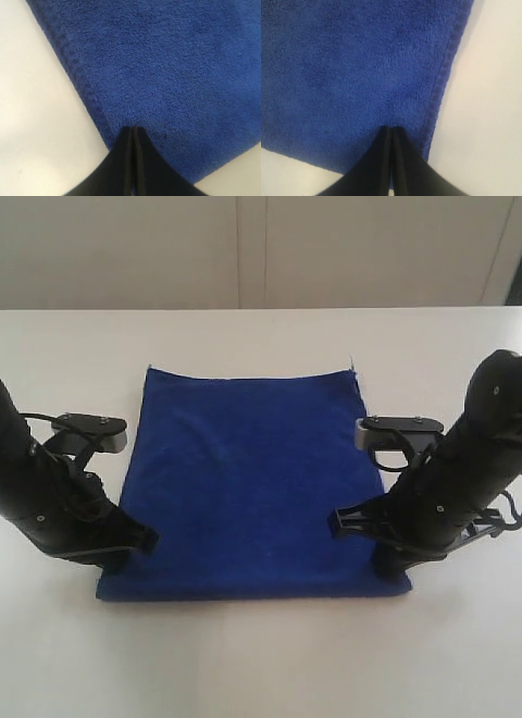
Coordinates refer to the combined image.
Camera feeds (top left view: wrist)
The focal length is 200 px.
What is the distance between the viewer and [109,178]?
0.224 ft

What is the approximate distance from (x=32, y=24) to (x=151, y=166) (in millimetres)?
101

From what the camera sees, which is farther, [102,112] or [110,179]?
[102,112]

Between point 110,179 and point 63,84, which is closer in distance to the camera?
point 110,179

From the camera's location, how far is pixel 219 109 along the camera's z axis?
154 mm

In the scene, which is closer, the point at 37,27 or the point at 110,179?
the point at 110,179

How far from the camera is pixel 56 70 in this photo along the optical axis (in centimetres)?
12.2

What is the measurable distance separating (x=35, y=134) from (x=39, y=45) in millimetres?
53

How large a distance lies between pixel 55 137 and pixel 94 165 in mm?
31

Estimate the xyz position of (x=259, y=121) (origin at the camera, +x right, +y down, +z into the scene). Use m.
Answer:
(0.105, 0.026, 0.165)

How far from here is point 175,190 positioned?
6.1 centimetres

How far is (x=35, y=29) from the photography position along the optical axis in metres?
0.118

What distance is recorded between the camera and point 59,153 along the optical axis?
12.5 cm

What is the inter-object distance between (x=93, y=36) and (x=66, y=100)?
0.143ft

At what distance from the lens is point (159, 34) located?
0.142 metres

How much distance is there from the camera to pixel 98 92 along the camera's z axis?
0.128m

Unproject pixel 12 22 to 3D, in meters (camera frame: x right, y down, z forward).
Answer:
(-0.065, -0.037, 0.112)
